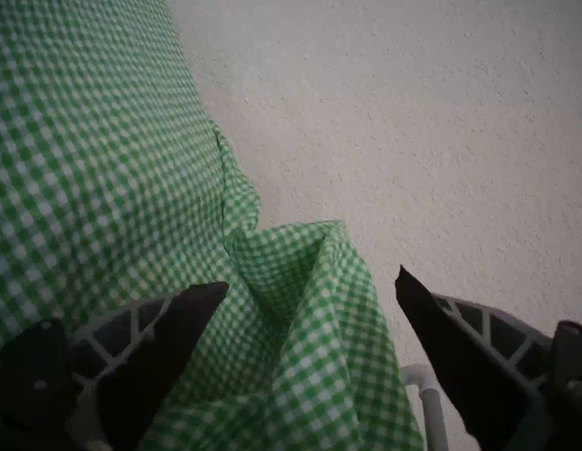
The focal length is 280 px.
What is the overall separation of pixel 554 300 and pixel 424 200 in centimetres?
15.6

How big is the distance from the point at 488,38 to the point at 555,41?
6.3 cm

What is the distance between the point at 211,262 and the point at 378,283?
154mm

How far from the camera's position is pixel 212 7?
23.1 cm

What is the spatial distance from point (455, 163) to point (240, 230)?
0.578 feet

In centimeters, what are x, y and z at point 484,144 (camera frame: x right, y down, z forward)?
(15.5, -6.4, 20.0)

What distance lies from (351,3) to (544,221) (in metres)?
0.24

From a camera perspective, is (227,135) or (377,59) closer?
(377,59)

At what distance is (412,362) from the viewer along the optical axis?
0.820 ft

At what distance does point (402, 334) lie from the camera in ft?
0.81

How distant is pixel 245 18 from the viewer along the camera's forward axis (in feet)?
0.74

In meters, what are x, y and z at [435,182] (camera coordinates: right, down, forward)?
(0.118, -0.035, 0.216)

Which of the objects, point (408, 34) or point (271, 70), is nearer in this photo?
point (408, 34)

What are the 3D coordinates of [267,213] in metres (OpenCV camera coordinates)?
(-0.023, -0.011, 0.259)

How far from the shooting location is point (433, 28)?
0.627ft

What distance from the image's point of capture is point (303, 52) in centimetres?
22.1

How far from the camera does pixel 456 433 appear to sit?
0.824 ft

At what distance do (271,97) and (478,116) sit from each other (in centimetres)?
17.3

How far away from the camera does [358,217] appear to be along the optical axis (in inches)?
9.39

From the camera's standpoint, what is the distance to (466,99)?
0.644 feet
